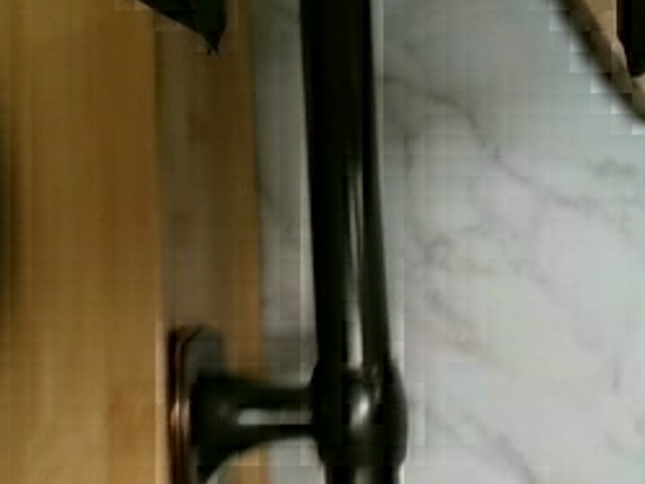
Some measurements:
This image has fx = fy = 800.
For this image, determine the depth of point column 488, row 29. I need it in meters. Roughly 0.317 meters
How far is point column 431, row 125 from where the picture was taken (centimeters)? Roughly 31.9 centimeters
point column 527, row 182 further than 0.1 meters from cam Yes
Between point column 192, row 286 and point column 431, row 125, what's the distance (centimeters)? Roughly 12.5 centimeters
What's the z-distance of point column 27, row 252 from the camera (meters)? Roughly 0.197 meters
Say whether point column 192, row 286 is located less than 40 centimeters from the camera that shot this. Yes
